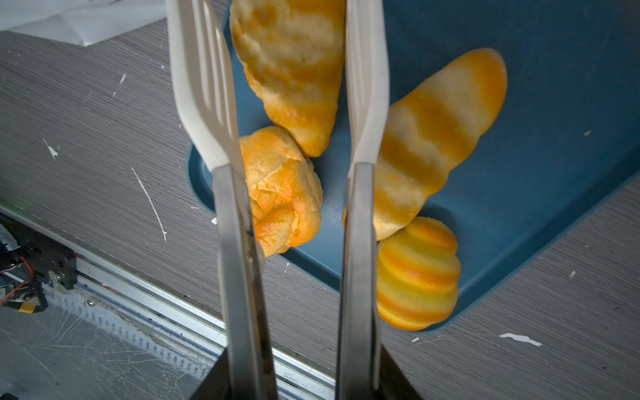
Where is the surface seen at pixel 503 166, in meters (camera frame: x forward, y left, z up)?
(0.155, -0.138, 0.024)

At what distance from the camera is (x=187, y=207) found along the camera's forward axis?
0.750ft

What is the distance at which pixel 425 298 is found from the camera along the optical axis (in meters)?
0.15

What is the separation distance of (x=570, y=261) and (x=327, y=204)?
0.635 ft

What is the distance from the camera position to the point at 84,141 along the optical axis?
0.738 ft

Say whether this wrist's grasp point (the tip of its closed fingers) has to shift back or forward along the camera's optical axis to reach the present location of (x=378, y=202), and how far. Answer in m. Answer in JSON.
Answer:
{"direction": "forward", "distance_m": 0.049}

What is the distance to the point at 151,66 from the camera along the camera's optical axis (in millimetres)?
185

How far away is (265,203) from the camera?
0.514 feet

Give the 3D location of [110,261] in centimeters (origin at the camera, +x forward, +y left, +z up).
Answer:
(28.4, 24.6, -7.0)

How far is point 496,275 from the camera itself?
0.18m

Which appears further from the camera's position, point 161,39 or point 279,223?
point 161,39

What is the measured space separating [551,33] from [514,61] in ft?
0.06

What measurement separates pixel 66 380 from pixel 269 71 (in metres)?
0.64

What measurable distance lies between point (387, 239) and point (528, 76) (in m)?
0.13

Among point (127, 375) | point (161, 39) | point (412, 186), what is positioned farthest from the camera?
point (127, 375)

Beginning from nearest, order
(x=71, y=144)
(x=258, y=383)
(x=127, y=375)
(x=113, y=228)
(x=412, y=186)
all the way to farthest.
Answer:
(x=258, y=383) → (x=412, y=186) → (x=71, y=144) → (x=113, y=228) → (x=127, y=375)

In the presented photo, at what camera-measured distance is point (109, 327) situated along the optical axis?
324 mm

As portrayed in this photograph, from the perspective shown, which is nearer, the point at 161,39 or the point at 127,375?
the point at 161,39

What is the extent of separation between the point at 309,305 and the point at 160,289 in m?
0.19

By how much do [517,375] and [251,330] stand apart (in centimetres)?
30.2

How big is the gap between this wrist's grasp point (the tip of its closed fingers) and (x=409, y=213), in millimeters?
97

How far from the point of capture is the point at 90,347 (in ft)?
1.16

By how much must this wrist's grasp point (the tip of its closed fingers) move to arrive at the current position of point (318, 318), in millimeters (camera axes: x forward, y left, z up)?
(153, -15, -70)

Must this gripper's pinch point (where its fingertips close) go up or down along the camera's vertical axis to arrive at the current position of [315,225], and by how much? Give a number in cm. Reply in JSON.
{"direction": "up", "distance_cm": 3.6}

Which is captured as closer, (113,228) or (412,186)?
(412,186)

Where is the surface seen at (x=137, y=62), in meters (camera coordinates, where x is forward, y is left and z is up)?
(0.186, 0.139, 0.109)

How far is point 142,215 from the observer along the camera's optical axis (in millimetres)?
244
